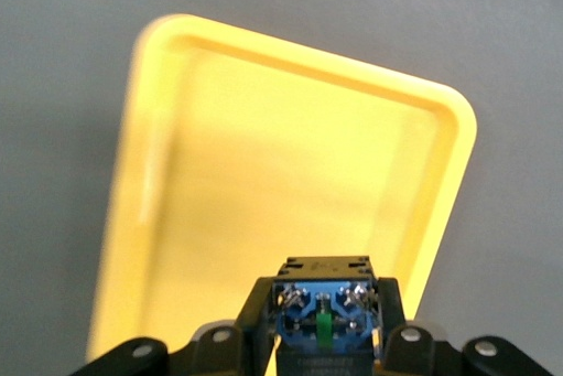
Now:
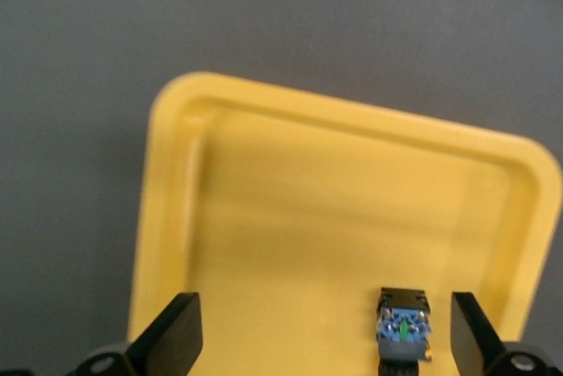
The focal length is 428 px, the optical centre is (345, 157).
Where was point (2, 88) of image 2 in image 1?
out of view
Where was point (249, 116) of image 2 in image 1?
[223, 58]
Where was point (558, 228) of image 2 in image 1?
[473, 166]
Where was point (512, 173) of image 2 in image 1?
[439, 118]
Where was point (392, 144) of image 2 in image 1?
[344, 89]
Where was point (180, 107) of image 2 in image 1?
[163, 43]
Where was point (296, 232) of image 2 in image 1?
[259, 161]
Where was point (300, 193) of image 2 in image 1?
[264, 127]
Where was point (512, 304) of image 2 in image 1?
[433, 223]
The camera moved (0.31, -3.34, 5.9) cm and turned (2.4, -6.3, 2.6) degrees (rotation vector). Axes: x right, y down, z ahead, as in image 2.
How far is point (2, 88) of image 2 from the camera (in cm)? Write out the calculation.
In image 1: out of view, so can't triangulate
Depth by eye ≈ 30.9 cm
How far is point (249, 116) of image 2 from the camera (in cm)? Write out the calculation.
In image 1: (223, 58)
Lens distortion: small
With the camera's turn undone = (223, 58) rotated by (-2.4, 6.3, -2.6) degrees = (270, 83)
Parallax in y = 83 − 116 = -33 px
Pixels from centre = 83 − 157 = -74 px
Depth = (focal length × move down − pixels from centre × move ahead) / parallax = (428 × (-3.34) − (-74) × 5.9) / (-33) = (-1429.52 − (-436.6)) / (-33) = -992.92 / (-33) = 30.1 cm
